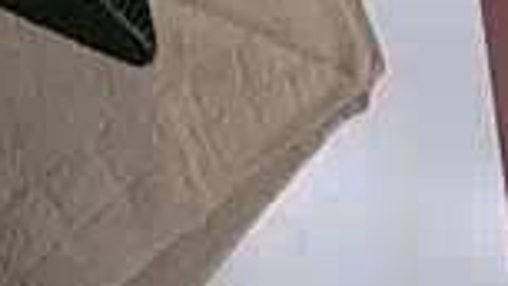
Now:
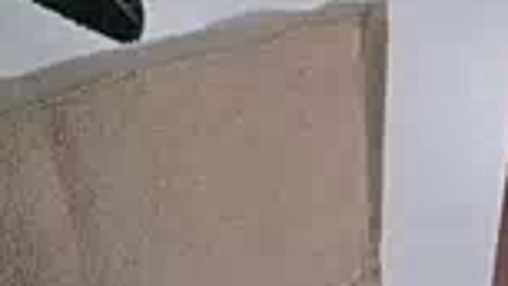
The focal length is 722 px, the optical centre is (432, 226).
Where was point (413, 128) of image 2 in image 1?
out of view
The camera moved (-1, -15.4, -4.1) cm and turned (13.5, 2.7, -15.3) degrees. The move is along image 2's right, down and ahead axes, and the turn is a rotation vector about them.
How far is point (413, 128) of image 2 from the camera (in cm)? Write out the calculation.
Match in image 1: out of view, so can't triangulate
Depth by eye: about 48.1 cm
